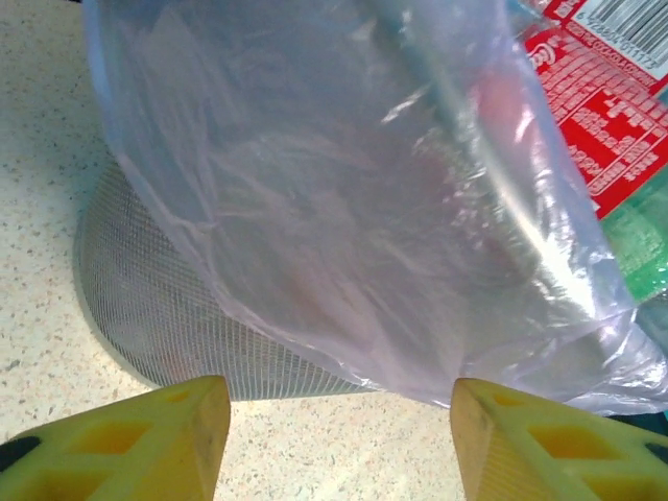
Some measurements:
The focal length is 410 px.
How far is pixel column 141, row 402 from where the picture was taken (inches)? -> 3 inches
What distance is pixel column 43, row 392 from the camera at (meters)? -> 0.24 meters
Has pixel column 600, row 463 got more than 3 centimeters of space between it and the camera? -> yep
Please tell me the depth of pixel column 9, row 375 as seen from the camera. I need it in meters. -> 0.23 meters
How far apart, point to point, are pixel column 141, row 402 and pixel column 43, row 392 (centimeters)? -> 22 centimeters
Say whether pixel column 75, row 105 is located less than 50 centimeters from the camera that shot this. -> yep
